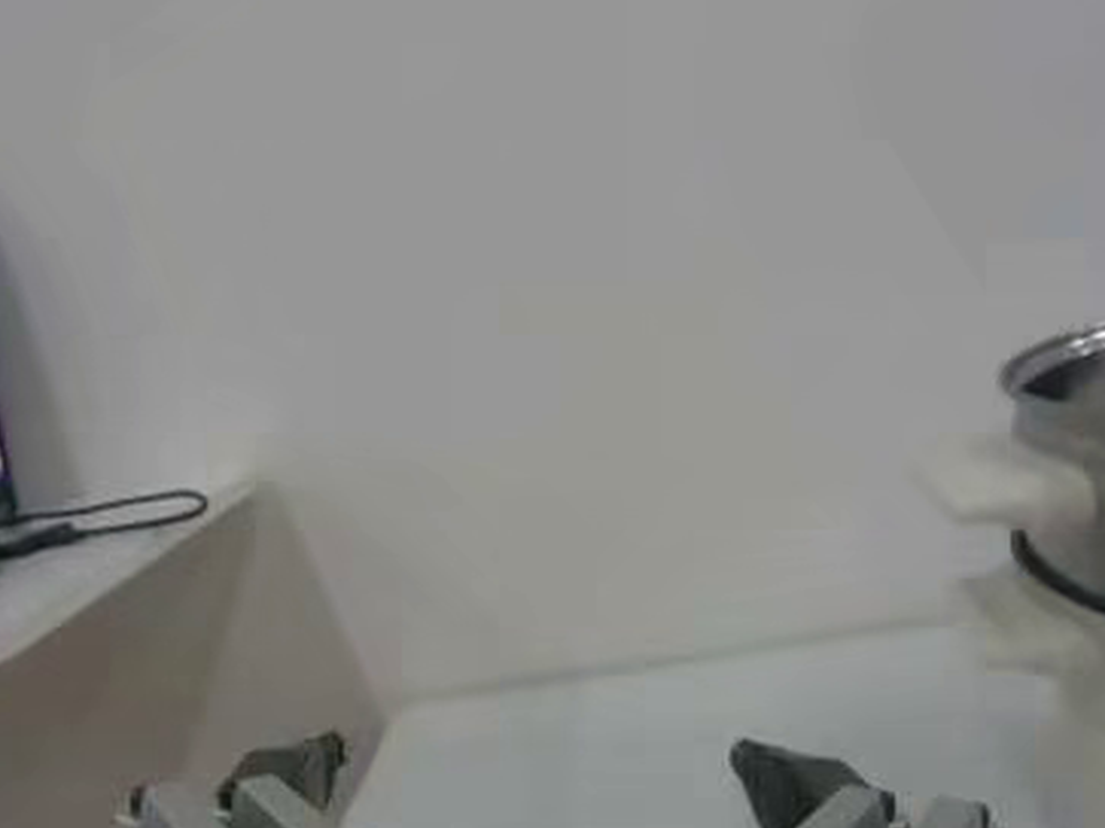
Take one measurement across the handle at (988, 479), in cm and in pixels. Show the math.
True size: about 6.6 cm
Endpoints: (920, 471), (1095, 493)
Apparent size = sqrt((1095 - 920)^2 + (493 - 471)^2) = 176 px
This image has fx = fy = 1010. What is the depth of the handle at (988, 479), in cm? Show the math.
Depth = focal length * true size / apparent size = 1010 * 6.6 / 176 = 37.9 cm
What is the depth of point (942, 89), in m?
0.64
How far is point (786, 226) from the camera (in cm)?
67.1
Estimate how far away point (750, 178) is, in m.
0.67
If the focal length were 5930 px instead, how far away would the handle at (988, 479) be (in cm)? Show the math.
Depth = focal length * true size / apparent size = 5930 * 6.6 / 176 = 222.4 cm
